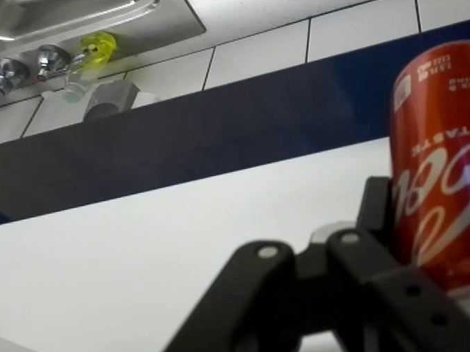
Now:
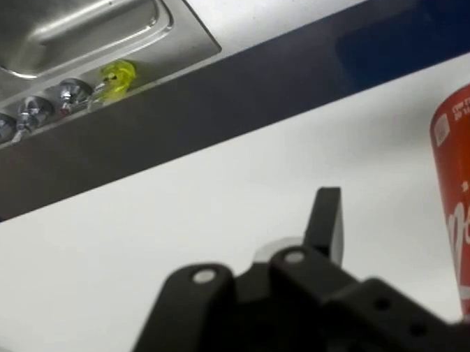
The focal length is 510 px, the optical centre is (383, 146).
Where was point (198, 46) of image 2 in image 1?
[183, 25]
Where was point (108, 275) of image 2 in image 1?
[98, 274]
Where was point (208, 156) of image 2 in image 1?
[204, 186]
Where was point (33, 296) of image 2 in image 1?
[23, 287]
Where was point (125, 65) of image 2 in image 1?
[106, 37]
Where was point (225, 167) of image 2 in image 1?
[218, 195]
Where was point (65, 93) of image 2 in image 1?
[43, 60]
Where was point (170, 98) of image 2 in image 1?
[169, 121]
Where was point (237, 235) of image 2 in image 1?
[223, 249]
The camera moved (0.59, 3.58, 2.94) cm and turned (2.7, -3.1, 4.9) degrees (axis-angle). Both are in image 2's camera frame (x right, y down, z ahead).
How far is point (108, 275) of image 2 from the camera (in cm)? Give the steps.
Match in image 1: (98, 274)
Lens distortion: small
Corrected for the turn = (98, 274) rotated by (-2.7, 3.1, -4.9) degrees = (142, 318)
Shift in y = 318 - 275 = 43 px
Pixels from centre = 318 - 146 = 172 px
Depth = (focal length * move down - pixels from centre * move ahead) / shift = (510 * 3.58 - 172 * 2.94) / 43 = (1825.8 - 505.68) / 43 = 1320.12 / 43 = 30.7 cm
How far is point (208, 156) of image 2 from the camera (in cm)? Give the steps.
Match in image 1: (204, 186)
Lens distortion: small
Corrected for the turn = (204, 186) rotated by (-2.7, 3.1, -4.9) degrees = (239, 223)
Shift in y = 223 - 156 = 67 px
Pixels from centre = 223 - 146 = 77 px
Depth = (focal length * move down - pixels from centre * move ahead) / shift = (510 * 3.58 - 77 * 2.94) / 67 = (1825.8 - 226.38) / 67 = 1599.42 / 67 = 23.9 cm
